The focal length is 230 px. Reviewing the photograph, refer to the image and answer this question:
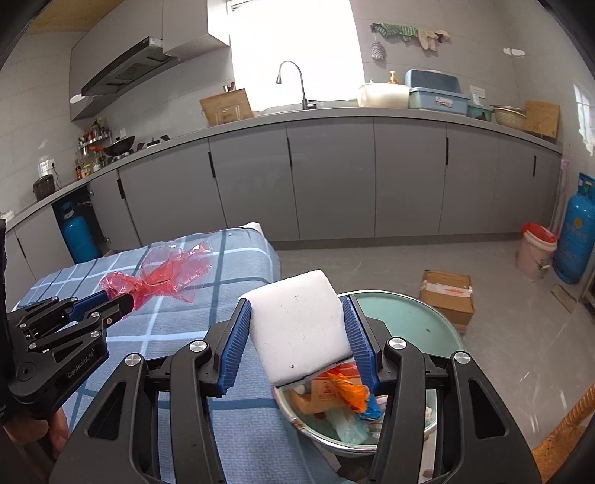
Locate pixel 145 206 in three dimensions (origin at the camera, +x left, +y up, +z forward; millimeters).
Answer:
(1019, 259, 1322)

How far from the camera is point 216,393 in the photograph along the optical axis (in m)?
0.063

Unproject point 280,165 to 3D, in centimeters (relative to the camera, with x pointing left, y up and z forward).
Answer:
(7.1, 39.3, 110.5)

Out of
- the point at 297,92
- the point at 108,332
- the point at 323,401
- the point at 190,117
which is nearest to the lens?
the point at 323,401

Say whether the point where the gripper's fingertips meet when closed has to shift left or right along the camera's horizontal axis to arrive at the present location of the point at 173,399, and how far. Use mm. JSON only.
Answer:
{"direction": "left", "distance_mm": 37}

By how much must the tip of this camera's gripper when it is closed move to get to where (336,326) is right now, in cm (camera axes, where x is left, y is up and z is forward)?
(-2.1, -0.6, -1.6)

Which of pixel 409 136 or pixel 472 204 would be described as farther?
pixel 472 204

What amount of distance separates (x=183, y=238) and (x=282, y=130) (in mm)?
761

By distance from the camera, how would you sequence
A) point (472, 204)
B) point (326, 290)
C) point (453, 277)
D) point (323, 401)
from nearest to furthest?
point (326, 290), point (323, 401), point (453, 277), point (472, 204)

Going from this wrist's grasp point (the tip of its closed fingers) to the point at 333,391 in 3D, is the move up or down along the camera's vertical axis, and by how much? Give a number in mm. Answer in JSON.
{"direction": "down", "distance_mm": 143}

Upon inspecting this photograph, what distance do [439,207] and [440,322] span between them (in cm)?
109.6

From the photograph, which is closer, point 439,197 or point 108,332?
point 108,332

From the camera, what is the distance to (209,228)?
4.401 ft

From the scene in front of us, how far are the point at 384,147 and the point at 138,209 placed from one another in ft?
5.241

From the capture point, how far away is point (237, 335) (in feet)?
0.304

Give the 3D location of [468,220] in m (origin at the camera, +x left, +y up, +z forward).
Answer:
(-1.040, 0.145, 1.084)

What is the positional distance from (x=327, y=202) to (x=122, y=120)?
213.9 cm

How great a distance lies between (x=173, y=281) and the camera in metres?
0.157

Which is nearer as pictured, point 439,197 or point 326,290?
point 326,290

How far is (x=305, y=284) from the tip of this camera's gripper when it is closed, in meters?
0.015

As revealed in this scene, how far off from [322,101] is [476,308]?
1.540 meters

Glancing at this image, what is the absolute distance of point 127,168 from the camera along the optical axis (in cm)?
119.3

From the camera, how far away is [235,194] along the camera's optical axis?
3.980ft

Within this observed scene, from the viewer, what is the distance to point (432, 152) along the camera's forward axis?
94.6 cm

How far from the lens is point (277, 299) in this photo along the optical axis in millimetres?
125

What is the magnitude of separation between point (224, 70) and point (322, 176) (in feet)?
3.895

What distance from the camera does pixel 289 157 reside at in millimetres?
1080
